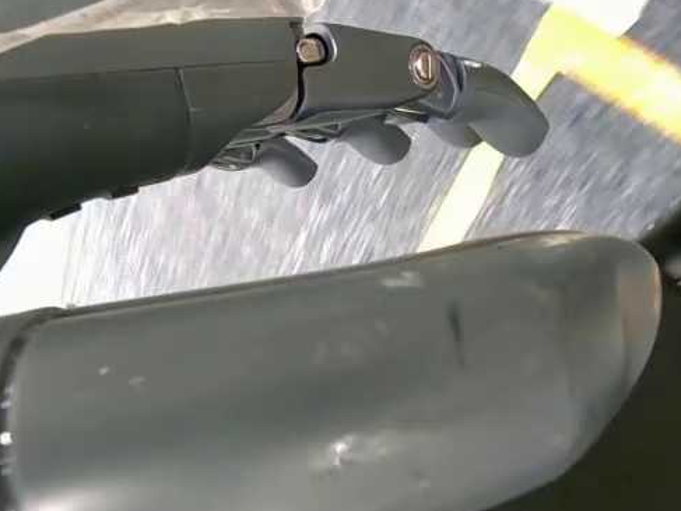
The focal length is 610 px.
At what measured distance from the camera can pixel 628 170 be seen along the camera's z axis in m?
0.491

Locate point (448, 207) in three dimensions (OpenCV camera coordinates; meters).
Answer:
(0.104, -0.045, 0.583)

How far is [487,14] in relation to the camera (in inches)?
20.05

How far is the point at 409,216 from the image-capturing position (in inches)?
23.64

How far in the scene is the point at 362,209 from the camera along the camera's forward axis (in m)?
0.623

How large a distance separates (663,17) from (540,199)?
16.8 cm

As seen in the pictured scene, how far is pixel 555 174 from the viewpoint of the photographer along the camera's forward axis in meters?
0.520

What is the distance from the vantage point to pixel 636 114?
47.2 centimetres

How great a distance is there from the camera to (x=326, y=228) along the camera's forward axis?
0.650 m

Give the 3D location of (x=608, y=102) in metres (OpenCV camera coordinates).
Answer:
(0.216, -0.122, 0.480)

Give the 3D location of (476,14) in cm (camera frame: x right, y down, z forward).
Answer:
(11.5, -20.3, 51.4)

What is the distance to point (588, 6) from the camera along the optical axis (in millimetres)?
463

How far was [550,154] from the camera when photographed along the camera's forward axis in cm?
51.7
